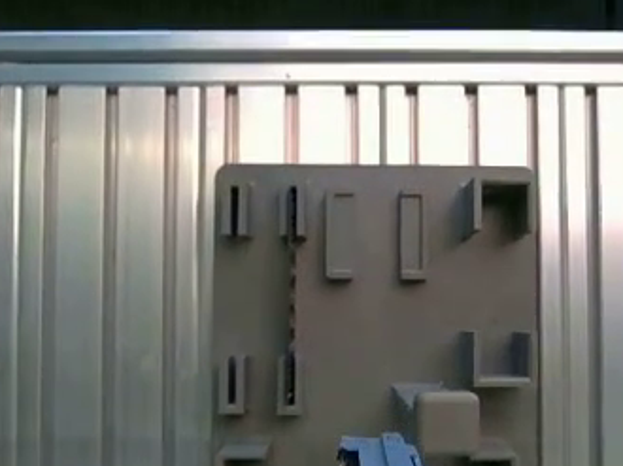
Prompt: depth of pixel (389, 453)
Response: 22 cm

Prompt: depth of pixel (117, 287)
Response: 49 cm

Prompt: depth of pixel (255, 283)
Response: 48 cm

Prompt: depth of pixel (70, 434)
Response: 48 cm

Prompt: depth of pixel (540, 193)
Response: 49 cm

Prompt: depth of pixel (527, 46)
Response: 50 cm

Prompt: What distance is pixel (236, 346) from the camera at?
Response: 47 cm

